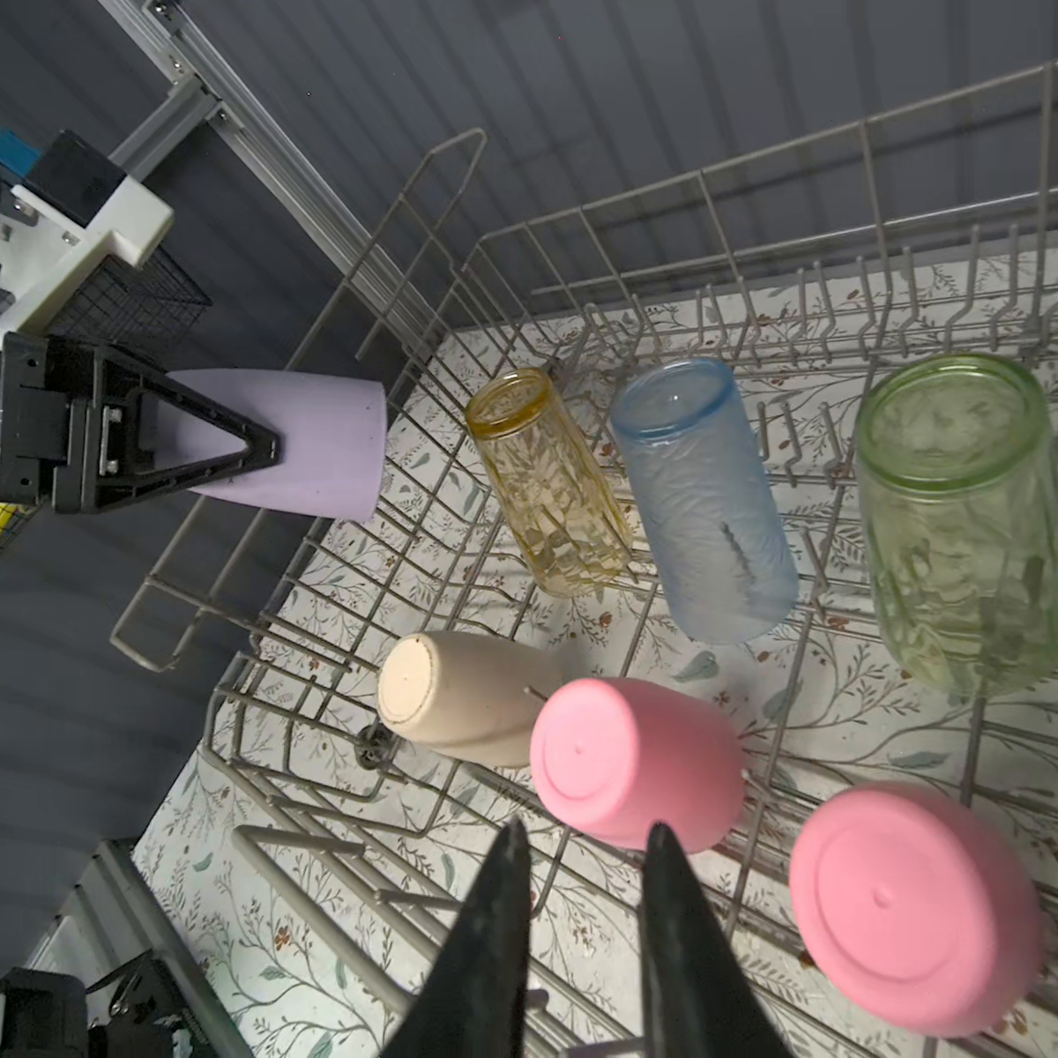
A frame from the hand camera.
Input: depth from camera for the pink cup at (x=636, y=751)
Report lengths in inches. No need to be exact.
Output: It's roughly 10in from the lens.
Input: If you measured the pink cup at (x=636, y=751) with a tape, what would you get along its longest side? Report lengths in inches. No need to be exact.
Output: About 4in, I think.
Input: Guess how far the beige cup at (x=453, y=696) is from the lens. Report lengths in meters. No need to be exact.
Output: 0.33m or so.
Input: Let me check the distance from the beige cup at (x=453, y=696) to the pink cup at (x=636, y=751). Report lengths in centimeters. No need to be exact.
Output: Close to 12cm.
